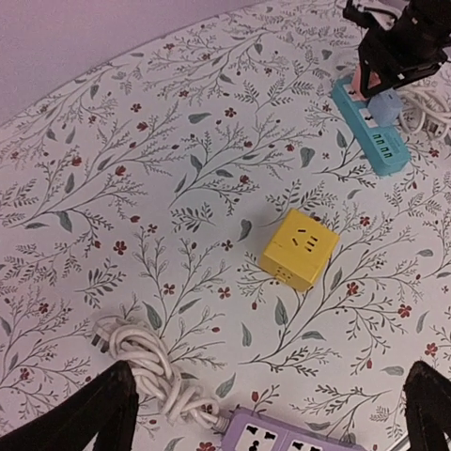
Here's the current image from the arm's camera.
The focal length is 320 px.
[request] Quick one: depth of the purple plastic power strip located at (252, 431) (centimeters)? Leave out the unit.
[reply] 26.7
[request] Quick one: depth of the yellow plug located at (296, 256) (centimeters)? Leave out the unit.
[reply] 30.6
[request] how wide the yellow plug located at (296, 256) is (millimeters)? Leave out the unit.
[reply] 58
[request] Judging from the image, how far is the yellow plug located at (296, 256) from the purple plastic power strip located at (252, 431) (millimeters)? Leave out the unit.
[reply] 182
